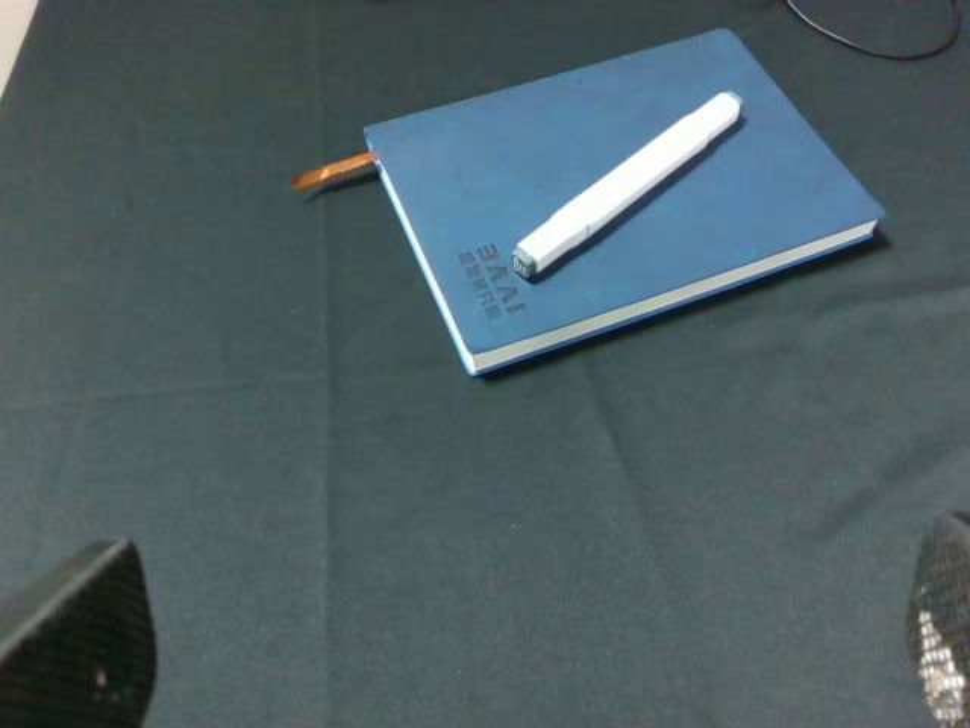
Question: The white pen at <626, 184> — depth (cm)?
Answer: 42.4 centimetres

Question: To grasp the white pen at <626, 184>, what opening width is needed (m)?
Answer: 0.019 metres

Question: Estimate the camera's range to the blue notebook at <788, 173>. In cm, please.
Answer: 44.1 centimetres

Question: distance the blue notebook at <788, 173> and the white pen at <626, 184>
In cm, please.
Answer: 8.2 centimetres

